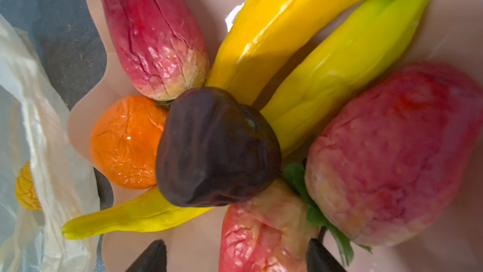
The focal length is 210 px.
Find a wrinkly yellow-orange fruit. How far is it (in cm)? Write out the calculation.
Pixel: (127, 132)
Edge pixels: (119, 185), (133, 95)
Apparent span = sqrt((133 - 119)^2 + (185 - 95)^2) = 91 px
Actual span: about 5.4 cm
Distance = focal length * actual span / apparent span = 210 * 5.4 / 91 = 12.5 cm
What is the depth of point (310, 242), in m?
0.091
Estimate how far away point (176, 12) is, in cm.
11.0
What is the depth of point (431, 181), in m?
0.069
